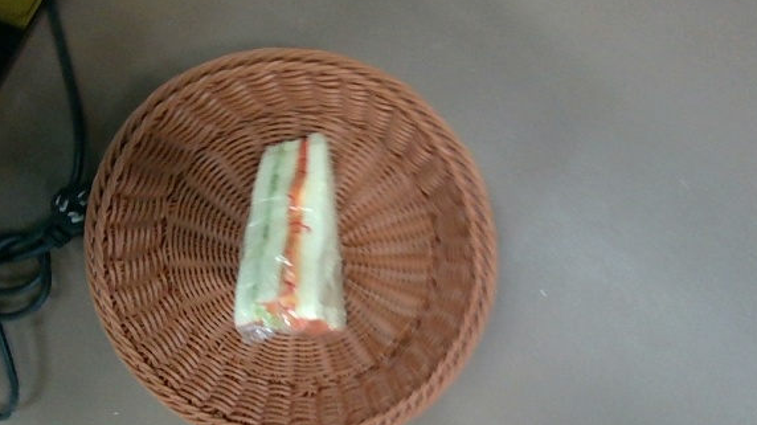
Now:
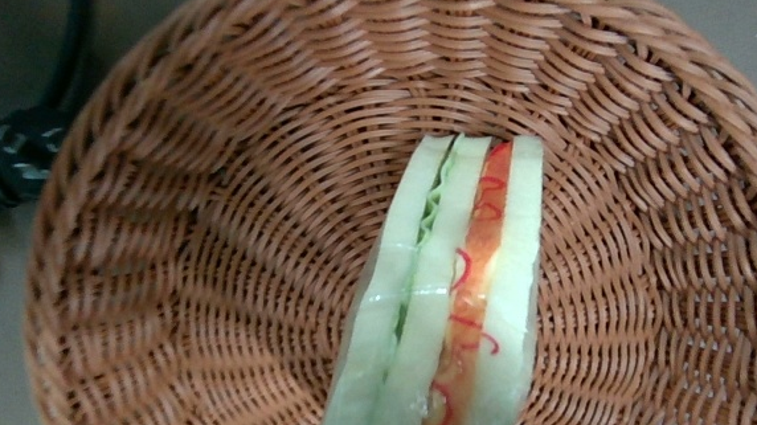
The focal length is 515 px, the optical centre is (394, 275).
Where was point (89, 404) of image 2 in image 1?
[134, 329]
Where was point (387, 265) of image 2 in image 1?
[255, 211]
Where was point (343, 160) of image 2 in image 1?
[235, 170]
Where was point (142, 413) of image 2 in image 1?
[164, 333]
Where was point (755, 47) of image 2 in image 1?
[436, 52]
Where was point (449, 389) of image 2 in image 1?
[290, 251]
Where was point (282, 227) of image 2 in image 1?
[213, 213]
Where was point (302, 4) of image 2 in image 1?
[185, 100]
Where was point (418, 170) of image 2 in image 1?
[267, 163]
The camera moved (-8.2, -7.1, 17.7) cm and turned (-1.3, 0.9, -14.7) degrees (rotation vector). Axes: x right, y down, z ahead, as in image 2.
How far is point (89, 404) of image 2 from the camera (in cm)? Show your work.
In image 1: (134, 329)
Lens distortion: small
With the camera's turn undone = (134, 329) rotated by (1.3, -0.9, 14.7) degrees = (120, 249)
Parallax in y = 249 - 404 = -155 px
Pixels from centre = 249 - 275 = -26 px
Depth = (focal length · move down - pixels from centre · move ahead) / parallax = (515 · (-7.1) - (-26) · 17.7) / (-155) = (-3656.5 - (-460.2)) / (-155) = -3196.3 / (-155) = 20.6 cm
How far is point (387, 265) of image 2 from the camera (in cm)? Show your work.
In image 1: (255, 211)
Lens distortion: small
With the camera's turn undone = (255, 211) rotated by (1.3, -0.9, 14.7) degrees = (268, 164)
Parallax in x = 268 - 387 = -119 px
Pixels from centre = 268 - 394 = -126 px
Depth = (focal length · move right - pixels from centre · move ahead) / parallax = (515 · (-8.2) - (-126) · 17.7) / (-119) = (-4223 - (-2230.2)) / (-119) = -1992.8 / (-119) = 16.7 cm
